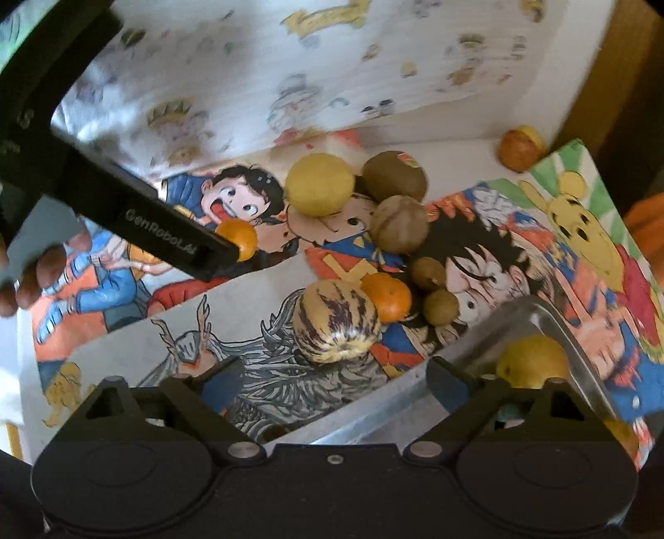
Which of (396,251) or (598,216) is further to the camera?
(598,216)

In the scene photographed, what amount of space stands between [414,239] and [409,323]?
6.6cm

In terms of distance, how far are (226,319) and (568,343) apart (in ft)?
0.936

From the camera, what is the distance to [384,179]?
10.25 inches

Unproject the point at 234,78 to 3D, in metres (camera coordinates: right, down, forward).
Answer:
(-0.074, -0.154, 0.183)

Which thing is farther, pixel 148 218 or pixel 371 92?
pixel 371 92

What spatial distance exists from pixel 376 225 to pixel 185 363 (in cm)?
17.3

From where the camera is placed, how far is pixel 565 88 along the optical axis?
1.037ft

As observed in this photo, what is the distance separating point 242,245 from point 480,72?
12.83 inches

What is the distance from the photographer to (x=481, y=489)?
4.1cm

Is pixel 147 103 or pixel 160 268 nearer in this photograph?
pixel 147 103

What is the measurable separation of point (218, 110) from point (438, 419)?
0.274 m

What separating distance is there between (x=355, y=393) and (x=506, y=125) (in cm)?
47.6

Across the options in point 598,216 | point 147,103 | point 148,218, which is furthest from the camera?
point 598,216

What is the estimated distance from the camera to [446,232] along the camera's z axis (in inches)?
11.06

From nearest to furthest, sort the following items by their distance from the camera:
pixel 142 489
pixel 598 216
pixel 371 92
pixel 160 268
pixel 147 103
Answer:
pixel 142 489, pixel 147 103, pixel 160 268, pixel 371 92, pixel 598 216

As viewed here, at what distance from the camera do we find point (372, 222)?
9.65 inches

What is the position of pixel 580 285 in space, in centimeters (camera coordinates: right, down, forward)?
(25.8, -0.1, 25.1)

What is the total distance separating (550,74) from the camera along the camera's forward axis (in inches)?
12.57

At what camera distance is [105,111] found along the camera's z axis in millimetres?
149

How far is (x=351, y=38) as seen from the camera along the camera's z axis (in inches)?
7.43

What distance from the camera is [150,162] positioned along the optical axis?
0.673 feet

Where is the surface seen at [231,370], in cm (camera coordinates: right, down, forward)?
(-4.1, 3.3, 11.5)
